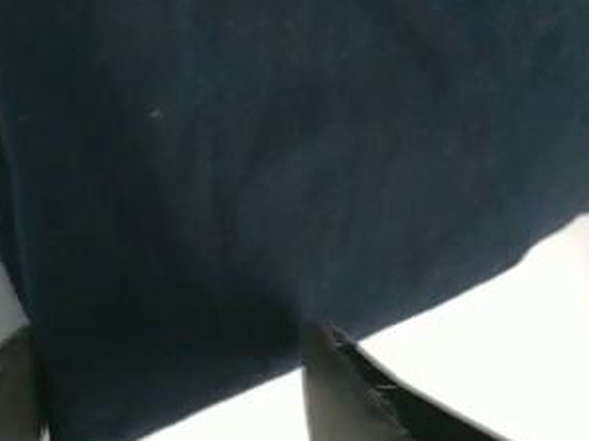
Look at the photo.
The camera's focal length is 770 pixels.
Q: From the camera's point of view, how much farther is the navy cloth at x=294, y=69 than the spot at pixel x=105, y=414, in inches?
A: 0.9 inches.
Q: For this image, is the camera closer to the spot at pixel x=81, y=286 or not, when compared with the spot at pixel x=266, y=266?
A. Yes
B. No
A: A
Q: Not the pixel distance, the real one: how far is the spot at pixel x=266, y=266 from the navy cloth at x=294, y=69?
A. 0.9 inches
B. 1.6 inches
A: B
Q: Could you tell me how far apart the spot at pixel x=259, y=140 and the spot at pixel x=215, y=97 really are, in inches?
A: 0.5 inches.
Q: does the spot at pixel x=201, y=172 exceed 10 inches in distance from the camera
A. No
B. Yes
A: A
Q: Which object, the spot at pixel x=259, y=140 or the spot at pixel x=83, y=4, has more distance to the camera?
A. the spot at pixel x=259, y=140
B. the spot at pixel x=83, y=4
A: A
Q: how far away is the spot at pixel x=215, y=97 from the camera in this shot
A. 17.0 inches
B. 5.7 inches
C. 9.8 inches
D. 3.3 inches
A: B
